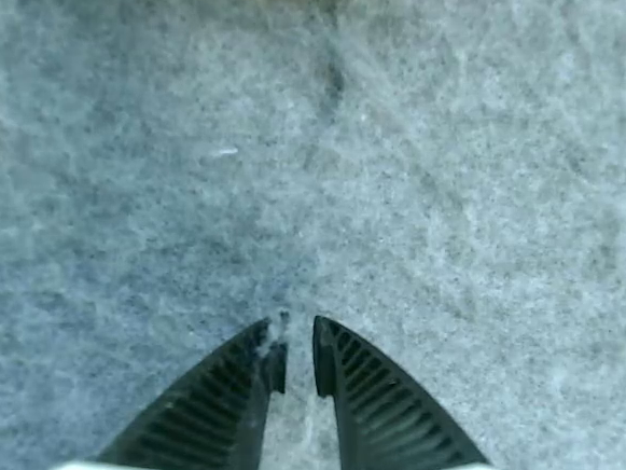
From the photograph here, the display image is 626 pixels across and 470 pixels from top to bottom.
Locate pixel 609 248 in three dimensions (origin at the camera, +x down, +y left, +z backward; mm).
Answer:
(4, -87, -140)

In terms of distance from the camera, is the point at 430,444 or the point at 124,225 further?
the point at 124,225

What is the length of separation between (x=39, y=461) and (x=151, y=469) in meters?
0.06

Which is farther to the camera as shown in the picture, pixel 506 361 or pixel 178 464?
pixel 506 361

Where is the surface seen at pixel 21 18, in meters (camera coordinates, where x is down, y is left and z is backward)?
(-0.058, 0.078, -0.135)

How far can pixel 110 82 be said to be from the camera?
0.13 meters

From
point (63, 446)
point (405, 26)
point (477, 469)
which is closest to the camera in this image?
point (477, 469)

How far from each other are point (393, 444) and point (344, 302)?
2.19 inches

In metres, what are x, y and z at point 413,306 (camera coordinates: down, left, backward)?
(0.020, -0.028, -0.134)

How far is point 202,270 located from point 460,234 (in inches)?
2.85

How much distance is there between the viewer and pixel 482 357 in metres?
0.13

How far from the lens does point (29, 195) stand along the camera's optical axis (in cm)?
12.9

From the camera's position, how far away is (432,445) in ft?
0.26

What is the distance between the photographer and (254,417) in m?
0.09

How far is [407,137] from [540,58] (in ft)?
0.16

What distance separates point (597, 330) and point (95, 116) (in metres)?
0.15

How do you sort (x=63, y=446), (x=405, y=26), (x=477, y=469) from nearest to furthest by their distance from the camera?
(x=477, y=469) → (x=63, y=446) → (x=405, y=26)

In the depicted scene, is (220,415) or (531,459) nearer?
(220,415)

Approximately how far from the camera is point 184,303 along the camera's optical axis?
0.13 m

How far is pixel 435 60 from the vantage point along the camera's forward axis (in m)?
0.14

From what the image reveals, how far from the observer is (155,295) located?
0.13m

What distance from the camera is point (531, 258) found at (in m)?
0.14

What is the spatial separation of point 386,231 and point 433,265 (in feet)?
0.05
